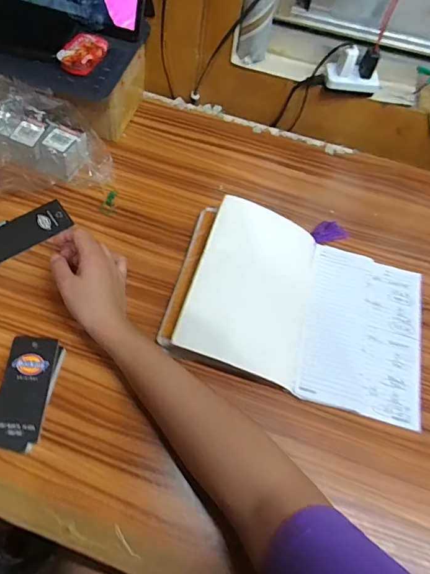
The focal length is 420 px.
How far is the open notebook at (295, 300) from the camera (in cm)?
48.4
